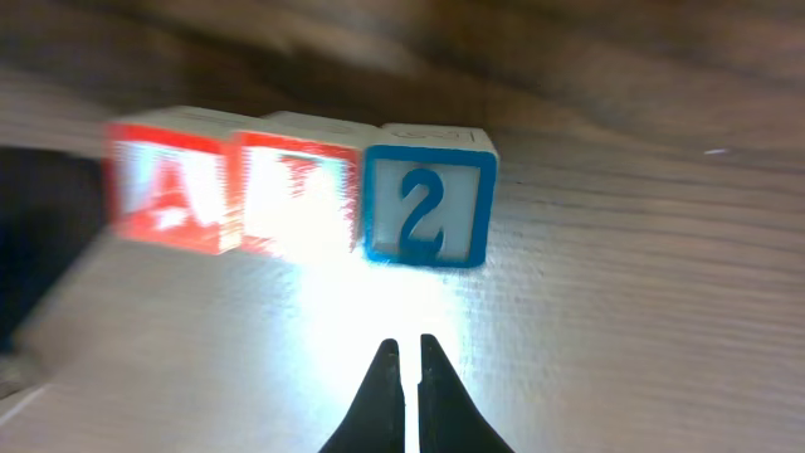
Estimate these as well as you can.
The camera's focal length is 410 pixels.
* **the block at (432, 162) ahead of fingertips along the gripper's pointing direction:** 0.5 in
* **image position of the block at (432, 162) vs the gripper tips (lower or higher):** higher
